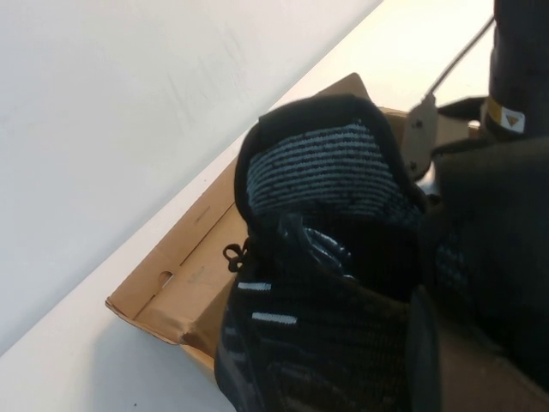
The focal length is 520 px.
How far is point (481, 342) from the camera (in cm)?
8.5
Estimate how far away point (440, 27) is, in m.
0.831
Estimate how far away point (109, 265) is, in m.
0.743
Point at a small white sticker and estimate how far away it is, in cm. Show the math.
Pixel: (513, 120)
Opposite edges: (501, 117), (524, 124)
Span in pixels = √((524 - 501)² + (124 - 117)²) = 24 px
Physical span ≈ 1.5 cm
Depth = focal length × physical span / span in pixels = 520 × 1.5 / 24 = 32.5 cm
